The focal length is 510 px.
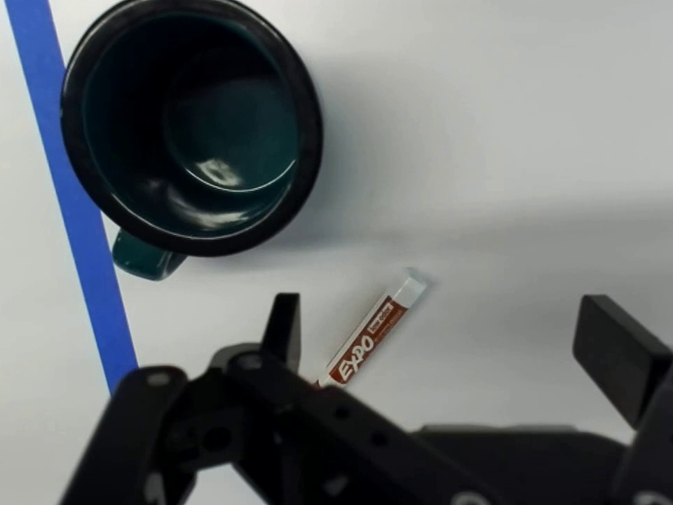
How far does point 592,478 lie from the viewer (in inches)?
3.31

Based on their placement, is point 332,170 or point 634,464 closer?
point 634,464

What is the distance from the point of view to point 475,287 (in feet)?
1.02

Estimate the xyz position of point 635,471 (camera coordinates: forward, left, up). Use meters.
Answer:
(0.075, -0.044, -0.032)

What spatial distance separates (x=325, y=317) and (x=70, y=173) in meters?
0.17

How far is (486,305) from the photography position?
31.5 cm

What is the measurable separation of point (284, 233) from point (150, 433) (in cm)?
21.7

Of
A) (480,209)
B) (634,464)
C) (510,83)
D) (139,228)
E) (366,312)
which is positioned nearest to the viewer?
(634,464)

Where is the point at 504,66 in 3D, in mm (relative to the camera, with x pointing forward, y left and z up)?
(275, -90, 99)

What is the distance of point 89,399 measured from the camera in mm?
339

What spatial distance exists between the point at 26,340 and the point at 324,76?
0.814ft

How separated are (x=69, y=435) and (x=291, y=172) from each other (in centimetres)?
26.2

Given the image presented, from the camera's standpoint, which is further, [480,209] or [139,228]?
[480,209]

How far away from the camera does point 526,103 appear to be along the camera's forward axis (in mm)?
280

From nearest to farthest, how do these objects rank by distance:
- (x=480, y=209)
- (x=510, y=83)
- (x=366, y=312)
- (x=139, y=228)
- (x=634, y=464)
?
1. (x=634, y=464)
2. (x=139, y=228)
3. (x=510, y=83)
4. (x=480, y=209)
5. (x=366, y=312)

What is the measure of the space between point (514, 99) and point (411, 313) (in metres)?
0.14

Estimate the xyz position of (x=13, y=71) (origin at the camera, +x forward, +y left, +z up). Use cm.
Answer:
(28.2, 17.6, 9.8)

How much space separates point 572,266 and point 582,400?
0.10 metres

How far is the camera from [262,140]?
0.918ft

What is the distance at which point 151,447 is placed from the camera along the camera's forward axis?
3.49 inches

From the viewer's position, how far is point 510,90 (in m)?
0.28

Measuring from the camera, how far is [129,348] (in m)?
0.33

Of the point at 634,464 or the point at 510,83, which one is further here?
the point at 510,83
